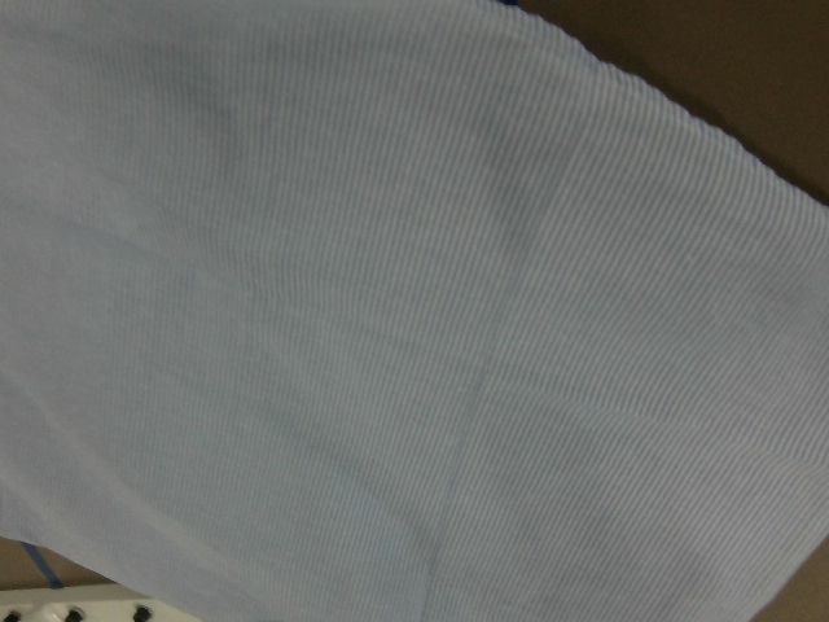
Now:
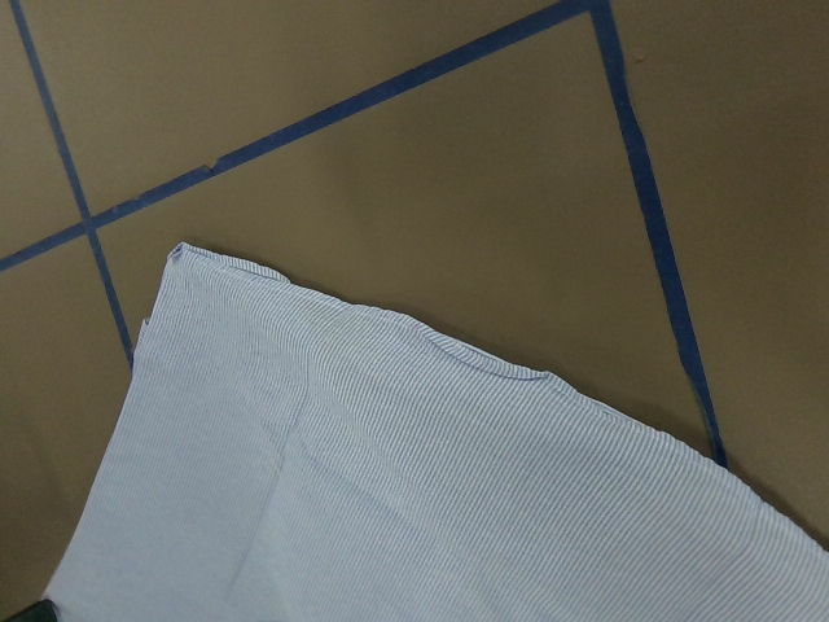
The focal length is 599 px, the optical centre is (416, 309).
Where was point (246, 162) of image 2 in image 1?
out of view
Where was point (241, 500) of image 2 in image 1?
out of view
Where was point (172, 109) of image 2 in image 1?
out of view
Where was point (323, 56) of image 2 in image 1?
out of view
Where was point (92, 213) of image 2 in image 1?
out of view
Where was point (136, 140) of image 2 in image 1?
out of view
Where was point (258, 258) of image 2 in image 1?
out of view
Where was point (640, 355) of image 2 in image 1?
out of view
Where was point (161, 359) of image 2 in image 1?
out of view
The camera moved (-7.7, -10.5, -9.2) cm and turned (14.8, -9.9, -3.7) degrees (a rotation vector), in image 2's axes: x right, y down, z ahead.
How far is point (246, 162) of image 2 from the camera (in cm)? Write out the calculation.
In image 1: out of view, so can't triangulate
Depth by eye ≈ 39.6 cm
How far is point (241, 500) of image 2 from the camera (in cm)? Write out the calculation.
In image 1: out of view, so can't triangulate
Depth by eye ≈ 43.6 cm
